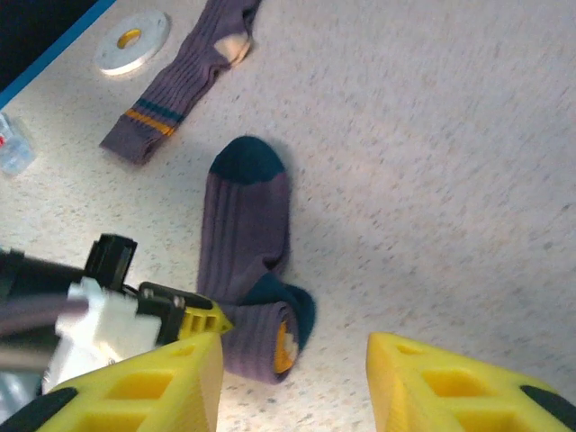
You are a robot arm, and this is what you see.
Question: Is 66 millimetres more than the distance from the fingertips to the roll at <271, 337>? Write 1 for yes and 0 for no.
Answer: 0

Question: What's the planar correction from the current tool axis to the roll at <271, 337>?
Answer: left 13 millimetres, then down 94 millimetres

